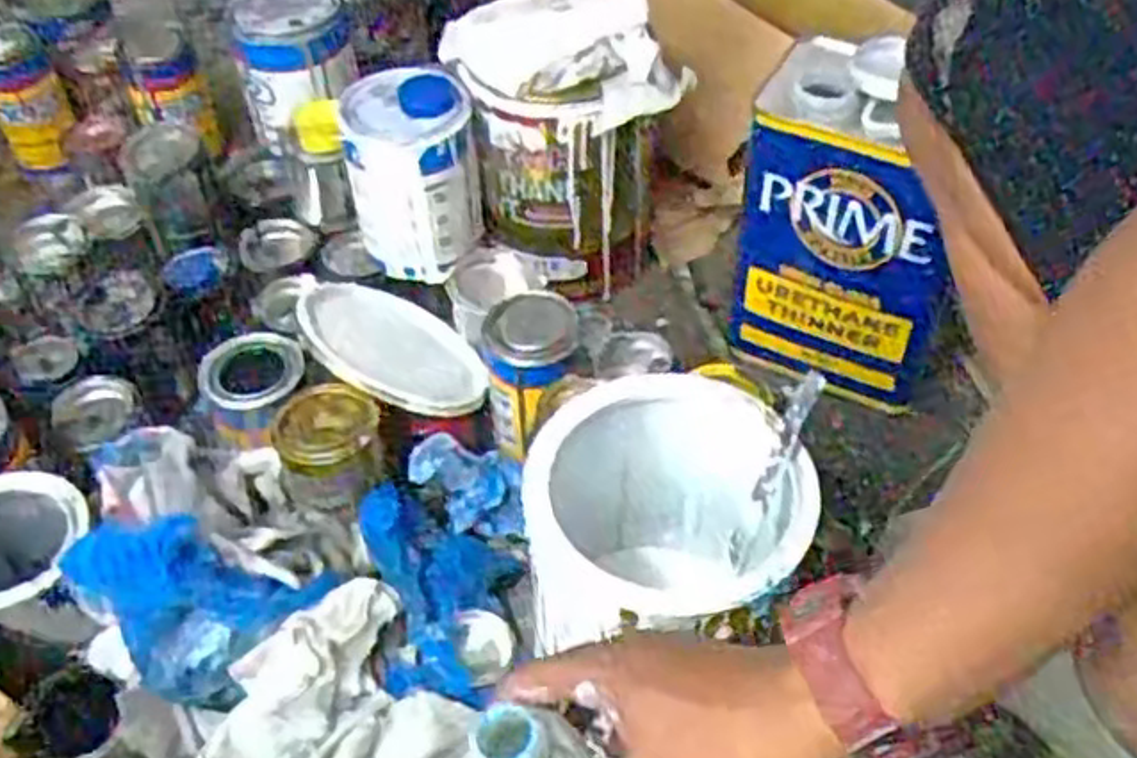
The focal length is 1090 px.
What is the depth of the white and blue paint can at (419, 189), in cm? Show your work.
Endpoints: (400, 67), (428, 286)
Real size ≈ 18.1 cm
Size in the image = √((428 − 400)² + (286 − 67)²) = 221 px
Depth = focal length × real size ÷ size in the image = 1090 × 18.1 ÷ 221 = 89.3 cm
